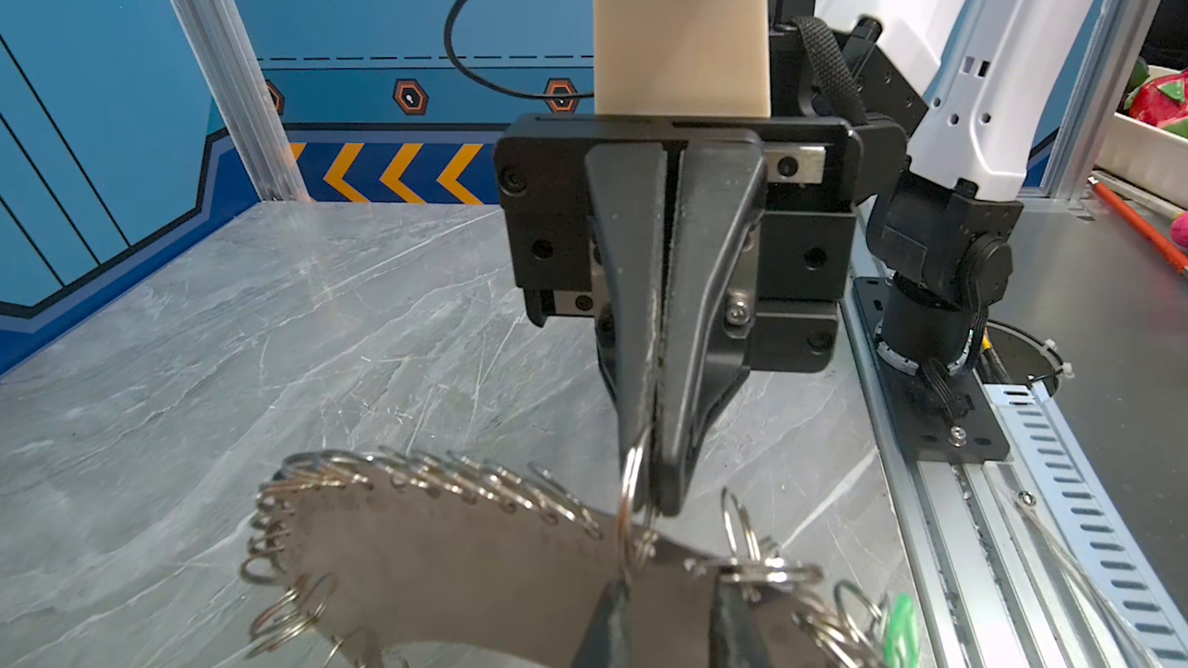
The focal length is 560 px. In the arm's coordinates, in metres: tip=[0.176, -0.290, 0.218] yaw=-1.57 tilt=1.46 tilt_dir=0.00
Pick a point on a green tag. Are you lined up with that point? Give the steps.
Green tag: pixel (903, 616)
Where the gripper would land, going straight down: below the image
Offset right in the image ≈ 0.118 m
Offset up in the image ≈ 0.106 m
Image right, in the arm's axes = (cos(yaw), sin(yaw)) = (cos(-1.57), sin(-1.57)) = (0.001, -1.000)
Image up, in the arm's axes = (-sin(yaw), cos(yaw)) = (1.000, 0.001)
Move = offset right * image right + offset up * image up = 0.118 * (0.001, -1.000) + 0.106 * (1.000, 0.001) = (0.106, -0.118) m
Target = tip + move = (0.176, -0.290) + (0.106, -0.118) = (0.282, -0.408) m
Distance to move = sqrt(0.106^2 + (-0.118)^2) = 0.159 m
Lined up (within 0.02 m)? 0.159 >= 0.02, so no
